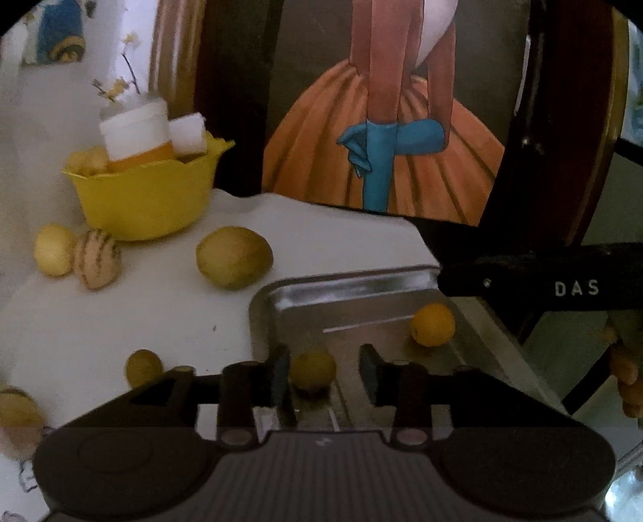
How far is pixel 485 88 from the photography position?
538mm

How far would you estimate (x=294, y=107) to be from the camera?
0.56m

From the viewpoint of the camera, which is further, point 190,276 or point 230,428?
point 190,276

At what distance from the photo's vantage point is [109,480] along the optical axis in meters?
0.04

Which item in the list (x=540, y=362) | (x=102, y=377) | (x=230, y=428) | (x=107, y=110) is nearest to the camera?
(x=230, y=428)

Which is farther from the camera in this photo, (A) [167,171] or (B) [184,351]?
(A) [167,171]

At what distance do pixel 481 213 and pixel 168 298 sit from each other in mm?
797

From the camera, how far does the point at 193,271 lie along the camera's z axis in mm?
274

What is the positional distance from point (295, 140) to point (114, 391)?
1.953 feet

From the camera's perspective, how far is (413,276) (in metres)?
0.28

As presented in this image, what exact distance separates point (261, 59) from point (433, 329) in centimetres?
60.4

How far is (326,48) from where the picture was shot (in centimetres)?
48.3

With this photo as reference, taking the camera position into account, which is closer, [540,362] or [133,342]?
[133,342]

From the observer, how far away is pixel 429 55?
494 millimetres

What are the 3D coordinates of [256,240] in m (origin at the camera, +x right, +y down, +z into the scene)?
(-0.059, -0.034, 0.256)

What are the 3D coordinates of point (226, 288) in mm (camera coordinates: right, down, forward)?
(-85, 8, 252)

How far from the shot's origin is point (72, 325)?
0.603 feet

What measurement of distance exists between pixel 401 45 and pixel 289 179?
1.347ft

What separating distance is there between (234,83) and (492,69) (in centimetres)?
61.0

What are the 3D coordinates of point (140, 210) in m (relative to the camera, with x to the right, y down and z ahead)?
(-0.187, -0.070, 0.256)

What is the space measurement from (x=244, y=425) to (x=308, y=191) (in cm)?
66.2

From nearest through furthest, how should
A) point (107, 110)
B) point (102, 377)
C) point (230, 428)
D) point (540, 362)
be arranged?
point (230, 428)
point (102, 377)
point (107, 110)
point (540, 362)

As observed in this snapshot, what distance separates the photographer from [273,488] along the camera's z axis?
0.04 meters
